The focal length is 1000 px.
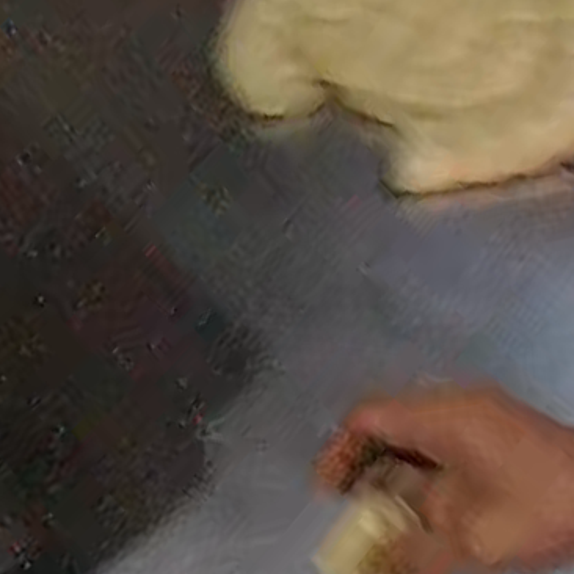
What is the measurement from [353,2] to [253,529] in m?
0.434

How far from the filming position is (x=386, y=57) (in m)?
0.759

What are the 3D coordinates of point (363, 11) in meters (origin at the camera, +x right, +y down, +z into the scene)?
(0.059, -0.210, 0.774)

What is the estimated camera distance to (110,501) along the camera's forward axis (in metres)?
0.536

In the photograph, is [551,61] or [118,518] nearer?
[118,518]

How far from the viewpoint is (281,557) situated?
518 mm

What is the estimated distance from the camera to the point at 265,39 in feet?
2.486

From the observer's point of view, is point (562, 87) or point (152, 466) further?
point (562, 87)

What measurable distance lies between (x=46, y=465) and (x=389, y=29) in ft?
1.405

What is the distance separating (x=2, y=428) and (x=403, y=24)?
0.437 meters

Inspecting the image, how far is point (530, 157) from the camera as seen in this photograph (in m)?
0.730

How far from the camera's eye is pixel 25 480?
53.6 cm

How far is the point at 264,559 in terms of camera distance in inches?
20.49

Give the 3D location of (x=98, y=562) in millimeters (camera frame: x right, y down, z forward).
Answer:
(-100, 146, 532)

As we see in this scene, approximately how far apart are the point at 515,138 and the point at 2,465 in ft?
1.389

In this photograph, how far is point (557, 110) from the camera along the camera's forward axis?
73.1 cm

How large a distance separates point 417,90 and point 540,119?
0.303 ft

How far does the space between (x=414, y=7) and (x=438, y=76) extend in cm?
7.2

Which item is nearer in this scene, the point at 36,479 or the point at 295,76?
the point at 36,479

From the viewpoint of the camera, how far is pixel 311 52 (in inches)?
29.98

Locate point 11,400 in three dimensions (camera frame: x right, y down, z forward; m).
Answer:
(-0.145, 0.060, 0.537)
